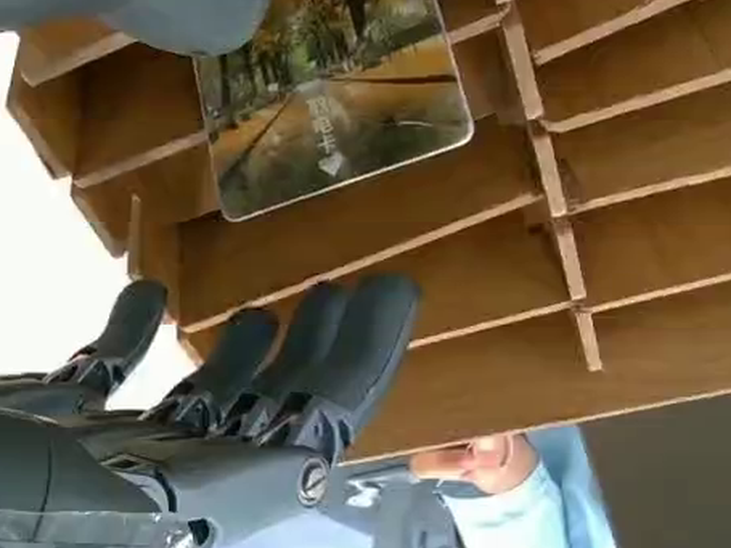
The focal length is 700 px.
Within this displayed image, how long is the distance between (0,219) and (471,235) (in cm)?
22.4

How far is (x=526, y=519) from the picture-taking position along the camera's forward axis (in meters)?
0.781

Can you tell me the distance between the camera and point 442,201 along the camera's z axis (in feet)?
0.575

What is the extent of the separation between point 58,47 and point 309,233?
0.079 m

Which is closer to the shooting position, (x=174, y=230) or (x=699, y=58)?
(x=699, y=58)

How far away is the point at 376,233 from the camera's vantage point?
0.587ft

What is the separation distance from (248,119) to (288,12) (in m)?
0.026

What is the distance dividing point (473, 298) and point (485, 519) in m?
0.655

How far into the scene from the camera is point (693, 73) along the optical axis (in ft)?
0.485

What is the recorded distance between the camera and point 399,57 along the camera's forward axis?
14.5 centimetres

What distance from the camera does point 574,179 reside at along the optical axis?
0.169 m

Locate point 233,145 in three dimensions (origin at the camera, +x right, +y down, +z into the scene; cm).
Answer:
(-2.9, -2.8, 15.0)

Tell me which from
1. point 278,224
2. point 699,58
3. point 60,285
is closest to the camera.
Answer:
point 699,58

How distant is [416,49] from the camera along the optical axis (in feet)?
0.474

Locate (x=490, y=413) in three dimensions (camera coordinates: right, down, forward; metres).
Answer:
(0.035, 0.040, 0.205)

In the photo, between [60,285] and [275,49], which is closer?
[275,49]

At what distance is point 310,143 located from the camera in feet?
0.481
